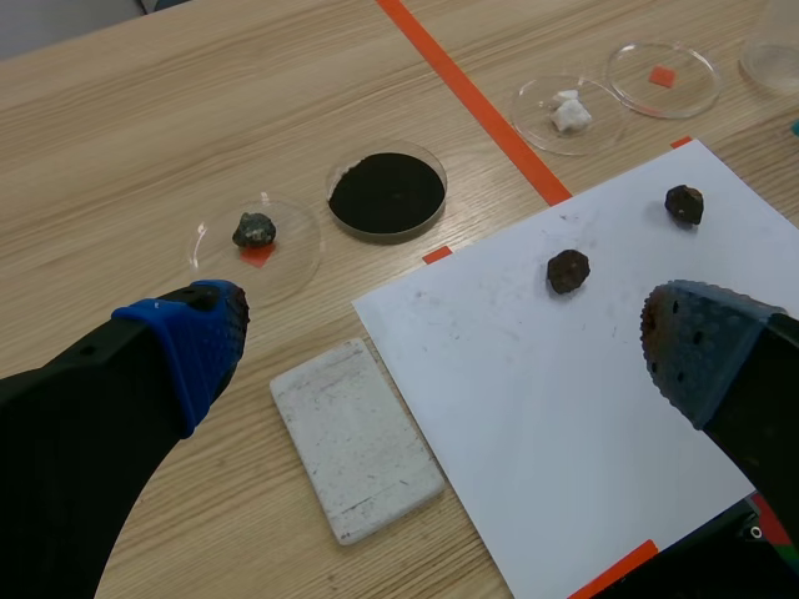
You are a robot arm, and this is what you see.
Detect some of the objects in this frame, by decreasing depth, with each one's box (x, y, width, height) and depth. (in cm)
- clear petri dish: [607, 42, 115, 77]; 41.2 cm
- clear petri dish: [511, 75, 116, 81]; 40.1 cm
- white chunk: [552, 90, 26, 19]; 38.8 cm
- white chunk: [551, 99, 41, 33]; 37.7 cm
- clear petri dish: [326, 140, 121, 103]; 36.2 cm
- black powder: [330, 153, 116, 80]; 36.1 cm
- dark brown rock: [232, 212, 44, 36]; 33.8 cm
- clear petri dish: [187, 192, 134, 116]; 33.5 cm
- dark brown rock: [665, 185, 39, 40]; 33.1 cm
- dark brown rock: [547, 250, 44, 45]; 30.8 cm
- white paper sheet: [355, 142, 444, 457]; 30.1 cm

